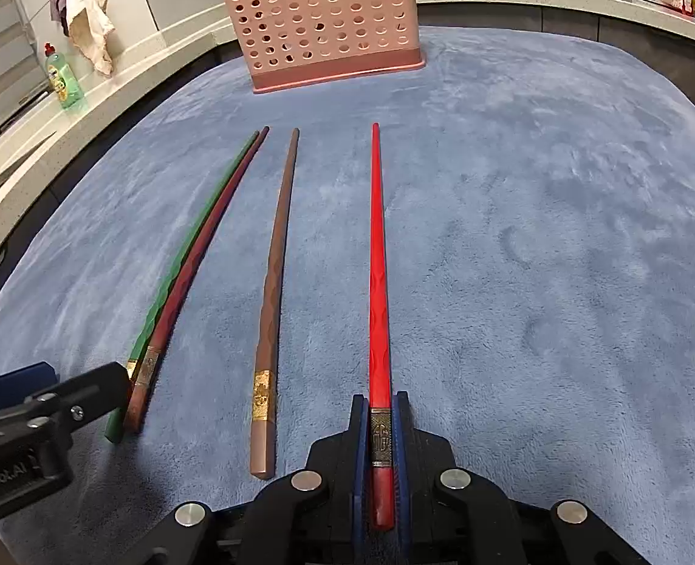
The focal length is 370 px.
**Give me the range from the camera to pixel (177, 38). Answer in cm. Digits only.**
71

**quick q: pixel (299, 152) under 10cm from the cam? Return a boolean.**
false

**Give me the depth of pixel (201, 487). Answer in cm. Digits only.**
12

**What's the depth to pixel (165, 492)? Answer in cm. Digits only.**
12

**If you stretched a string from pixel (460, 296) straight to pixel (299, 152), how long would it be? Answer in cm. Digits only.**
16

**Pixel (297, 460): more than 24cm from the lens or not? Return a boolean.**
false

